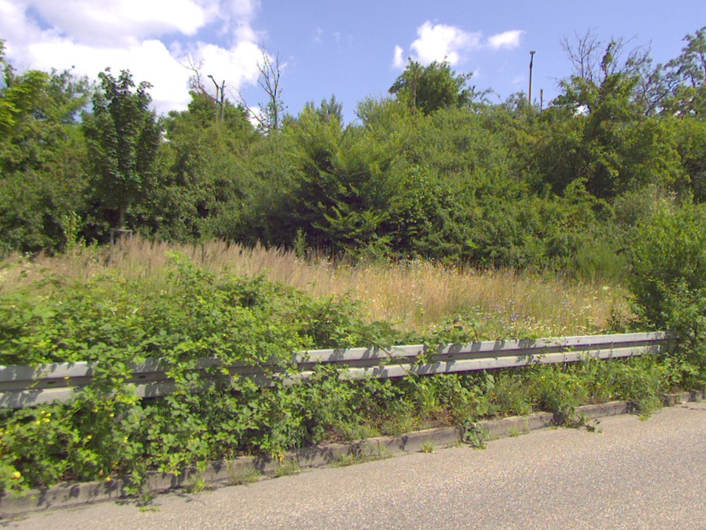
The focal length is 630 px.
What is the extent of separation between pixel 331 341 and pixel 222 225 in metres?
15.8

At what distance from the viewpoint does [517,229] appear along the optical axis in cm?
2004

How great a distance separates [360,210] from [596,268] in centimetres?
730

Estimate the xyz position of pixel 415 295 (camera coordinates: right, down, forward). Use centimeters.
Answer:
(116, 55, 1174)

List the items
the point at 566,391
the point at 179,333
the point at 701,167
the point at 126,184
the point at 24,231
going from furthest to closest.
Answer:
the point at 701,167 > the point at 24,231 > the point at 126,184 > the point at 566,391 > the point at 179,333

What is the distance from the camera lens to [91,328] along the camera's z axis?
5.30 m

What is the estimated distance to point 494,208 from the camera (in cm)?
2152

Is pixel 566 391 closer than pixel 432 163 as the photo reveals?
Yes

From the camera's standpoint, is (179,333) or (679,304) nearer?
(179,333)

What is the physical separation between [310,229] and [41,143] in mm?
18905

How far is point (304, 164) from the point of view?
22.7 m

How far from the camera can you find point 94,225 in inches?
849

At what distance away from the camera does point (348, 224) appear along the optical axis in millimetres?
19842

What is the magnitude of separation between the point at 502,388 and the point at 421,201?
1467cm

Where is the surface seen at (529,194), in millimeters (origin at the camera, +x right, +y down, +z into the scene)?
(6304, -2403, 22558)

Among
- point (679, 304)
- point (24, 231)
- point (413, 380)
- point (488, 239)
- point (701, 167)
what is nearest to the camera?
point (413, 380)

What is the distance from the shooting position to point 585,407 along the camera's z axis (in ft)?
24.0

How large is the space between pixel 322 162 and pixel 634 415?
1571 centimetres

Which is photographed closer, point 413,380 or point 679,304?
point 413,380

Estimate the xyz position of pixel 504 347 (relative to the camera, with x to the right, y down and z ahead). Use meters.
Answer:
(1.78, 0.94, 7.35)

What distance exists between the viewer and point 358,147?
1979 centimetres

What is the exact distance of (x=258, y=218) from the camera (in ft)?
69.9

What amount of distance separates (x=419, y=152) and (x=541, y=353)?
61.9ft
